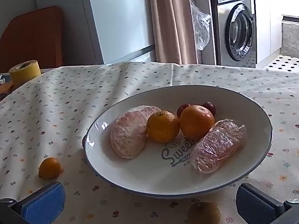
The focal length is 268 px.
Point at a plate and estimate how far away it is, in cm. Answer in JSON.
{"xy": [163, 174], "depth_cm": 27.7}
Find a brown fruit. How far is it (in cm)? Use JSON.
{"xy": [203, 216], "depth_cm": 20.4}
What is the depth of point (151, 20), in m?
1.260
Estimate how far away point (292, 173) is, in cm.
24.8
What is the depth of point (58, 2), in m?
1.139
